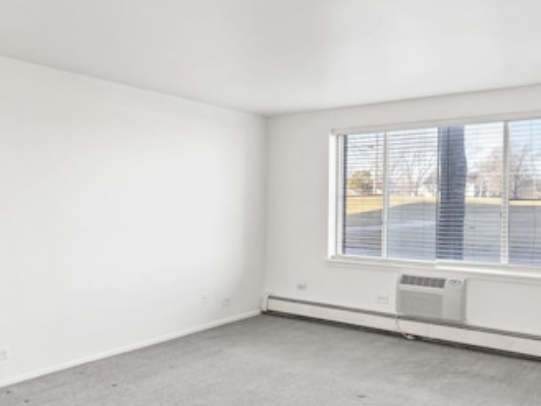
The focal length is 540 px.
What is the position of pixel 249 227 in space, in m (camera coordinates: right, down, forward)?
(-0.28, 0.31, 6.73)

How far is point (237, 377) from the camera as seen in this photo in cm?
440

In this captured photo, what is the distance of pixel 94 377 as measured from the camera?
427 centimetres

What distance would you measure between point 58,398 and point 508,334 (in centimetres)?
406

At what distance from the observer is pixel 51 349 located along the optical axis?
4378 millimetres

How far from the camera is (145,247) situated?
5.26 m

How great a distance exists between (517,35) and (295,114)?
3333 millimetres

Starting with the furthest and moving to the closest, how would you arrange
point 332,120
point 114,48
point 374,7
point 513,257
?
point 332,120 > point 513,257 > point 114,48 > point 374,7

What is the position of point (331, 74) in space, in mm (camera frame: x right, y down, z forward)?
(509, -1099, 4703)

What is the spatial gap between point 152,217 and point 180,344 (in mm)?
1293

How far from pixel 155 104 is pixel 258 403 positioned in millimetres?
3048

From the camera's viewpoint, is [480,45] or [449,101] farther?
[449,101]

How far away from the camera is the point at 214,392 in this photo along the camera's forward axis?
4.05 metres

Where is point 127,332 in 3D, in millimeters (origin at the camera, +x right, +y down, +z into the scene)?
(-1364, 1231, 5054)

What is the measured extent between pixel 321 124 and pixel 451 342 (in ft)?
9.24

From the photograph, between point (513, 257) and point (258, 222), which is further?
point (258, 222)

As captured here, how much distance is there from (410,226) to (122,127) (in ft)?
10.7

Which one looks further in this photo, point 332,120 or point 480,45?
point 332,120

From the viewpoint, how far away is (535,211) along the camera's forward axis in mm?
5349

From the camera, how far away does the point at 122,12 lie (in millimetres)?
3129

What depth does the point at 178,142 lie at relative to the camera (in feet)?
18.6

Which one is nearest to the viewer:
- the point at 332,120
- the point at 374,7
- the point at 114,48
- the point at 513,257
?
the point at 374,7

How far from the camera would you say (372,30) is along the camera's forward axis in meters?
3.49
